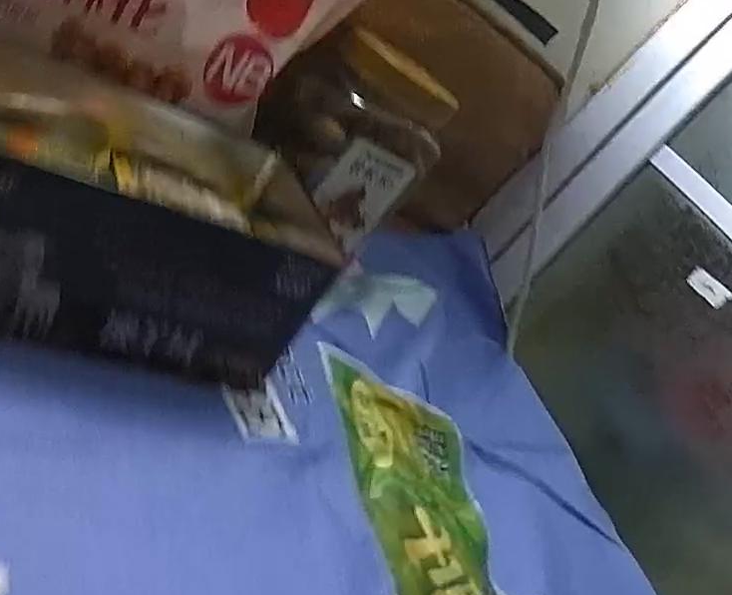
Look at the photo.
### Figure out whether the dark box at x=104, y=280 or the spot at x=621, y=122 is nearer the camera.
dark box at x=104, y=280

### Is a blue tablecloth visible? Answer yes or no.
yes

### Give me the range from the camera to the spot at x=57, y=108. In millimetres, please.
359

